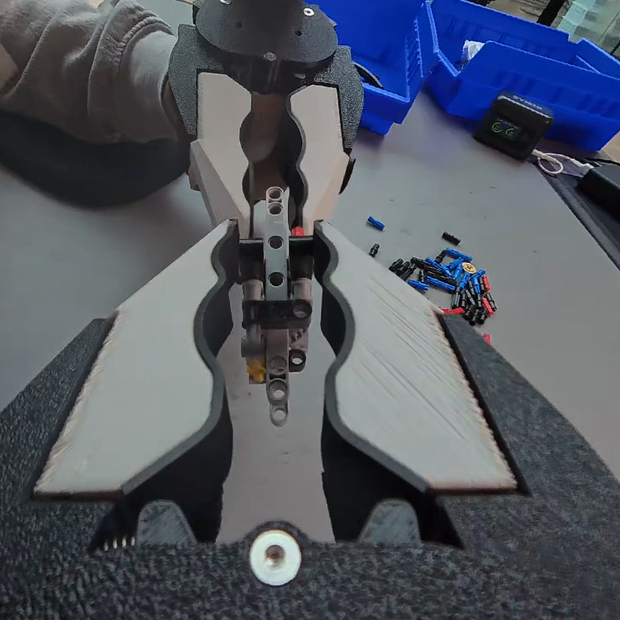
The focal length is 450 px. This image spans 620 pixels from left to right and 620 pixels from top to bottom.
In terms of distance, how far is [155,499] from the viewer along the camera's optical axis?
0.216 ft

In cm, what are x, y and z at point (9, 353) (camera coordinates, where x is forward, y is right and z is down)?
(22.0, -15.4, 2.1)

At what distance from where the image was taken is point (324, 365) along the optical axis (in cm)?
27.8

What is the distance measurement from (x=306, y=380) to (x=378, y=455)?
199 mm

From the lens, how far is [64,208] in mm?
292

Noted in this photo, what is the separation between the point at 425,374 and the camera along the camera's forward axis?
0.084 meters

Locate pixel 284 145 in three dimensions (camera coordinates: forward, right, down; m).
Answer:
(0.216, -0.013, -0.083)

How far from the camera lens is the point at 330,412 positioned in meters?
0.076

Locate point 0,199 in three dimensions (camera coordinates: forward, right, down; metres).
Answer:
(0.278, -0.207, -0.074)

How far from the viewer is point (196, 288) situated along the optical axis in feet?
0.332

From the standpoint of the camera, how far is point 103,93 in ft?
0.925

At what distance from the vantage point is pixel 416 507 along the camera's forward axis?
0.221 ft

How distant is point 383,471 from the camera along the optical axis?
70 millimetres
